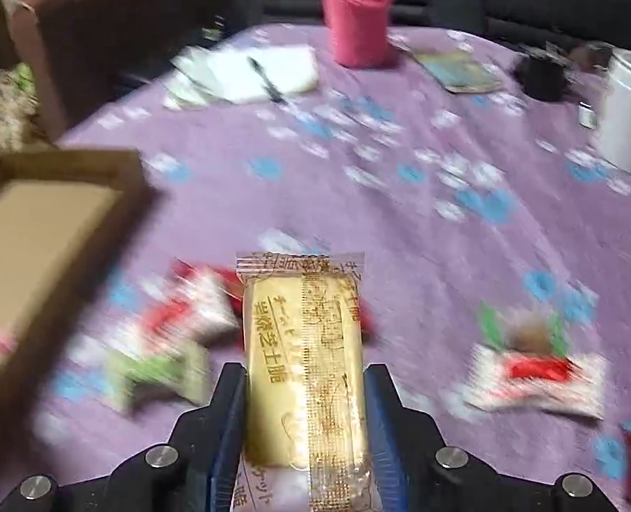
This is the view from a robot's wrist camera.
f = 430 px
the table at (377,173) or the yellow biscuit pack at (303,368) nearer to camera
yellow biscuit pack

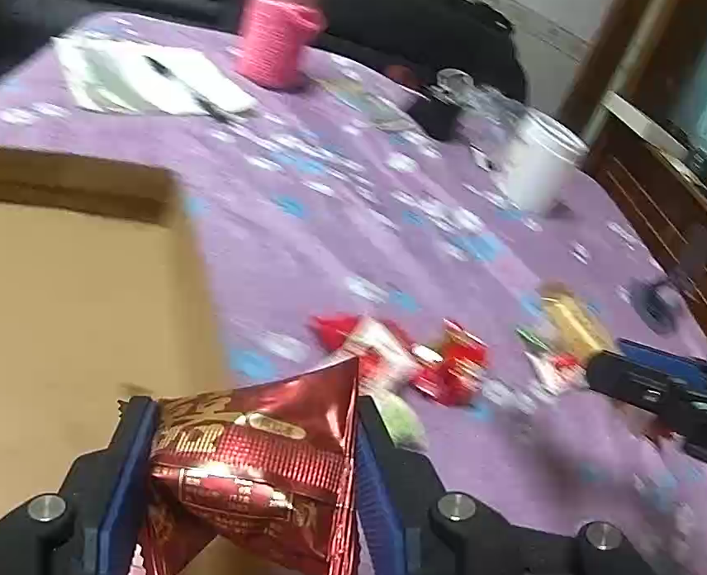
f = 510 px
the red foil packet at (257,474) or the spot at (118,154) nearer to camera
red foil packet at (257,474)

